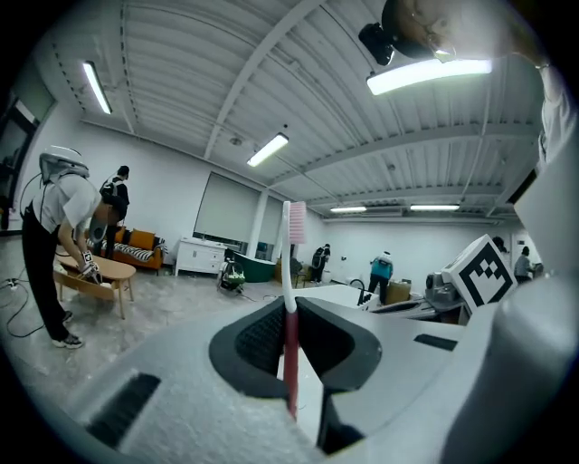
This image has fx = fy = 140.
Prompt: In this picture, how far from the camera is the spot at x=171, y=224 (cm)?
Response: 251.6

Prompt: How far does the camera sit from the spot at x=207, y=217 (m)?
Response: 3.108

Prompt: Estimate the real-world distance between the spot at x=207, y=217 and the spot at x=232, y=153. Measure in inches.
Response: 65.6

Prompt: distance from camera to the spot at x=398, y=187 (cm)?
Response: 257.5

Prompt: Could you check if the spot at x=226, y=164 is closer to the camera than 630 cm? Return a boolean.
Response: True

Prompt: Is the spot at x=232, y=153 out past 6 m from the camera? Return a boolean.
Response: False

